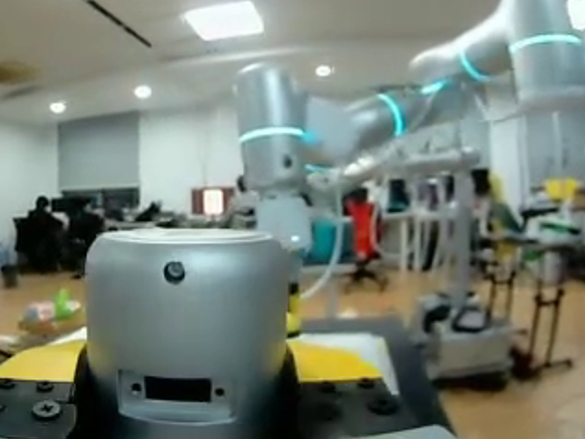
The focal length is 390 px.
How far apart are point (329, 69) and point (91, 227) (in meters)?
3.819

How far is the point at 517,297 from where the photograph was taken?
9.948 ft

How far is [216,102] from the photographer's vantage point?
5.101m

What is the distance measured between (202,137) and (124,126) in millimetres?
1209

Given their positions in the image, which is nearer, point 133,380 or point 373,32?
point 133,380

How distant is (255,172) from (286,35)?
11.576 feet

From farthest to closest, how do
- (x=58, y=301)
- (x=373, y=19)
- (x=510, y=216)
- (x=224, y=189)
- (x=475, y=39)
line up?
(x=224, y=189)
(x=373, y=19)
(x=58, y=301)
(x=510, y=216)
(x=475, y=39)

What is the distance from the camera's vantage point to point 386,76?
15.645ft

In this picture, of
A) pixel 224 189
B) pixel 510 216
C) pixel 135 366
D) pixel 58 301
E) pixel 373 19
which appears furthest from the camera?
pixel 224 189

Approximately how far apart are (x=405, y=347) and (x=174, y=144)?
16.447ft

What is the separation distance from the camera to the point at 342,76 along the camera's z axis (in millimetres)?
4699

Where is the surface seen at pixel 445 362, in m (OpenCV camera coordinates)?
(0.830, 0.743, 1.846)

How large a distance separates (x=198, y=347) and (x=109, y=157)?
19.050ft

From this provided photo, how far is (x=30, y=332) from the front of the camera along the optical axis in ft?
7.426

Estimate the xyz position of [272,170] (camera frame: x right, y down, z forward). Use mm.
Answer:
(-28, -69, 553)

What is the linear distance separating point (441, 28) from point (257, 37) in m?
1.935

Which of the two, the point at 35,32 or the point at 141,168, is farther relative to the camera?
the point at 141,168

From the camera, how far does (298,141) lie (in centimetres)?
57.2

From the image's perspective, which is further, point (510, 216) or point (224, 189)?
point (224, 189)

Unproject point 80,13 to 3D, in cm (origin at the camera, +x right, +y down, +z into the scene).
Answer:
(-166.1, -168.3, 251.2)

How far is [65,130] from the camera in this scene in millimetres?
5151

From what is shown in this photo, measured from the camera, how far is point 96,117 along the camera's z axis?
515.8 centimetres

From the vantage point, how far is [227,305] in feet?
0.252
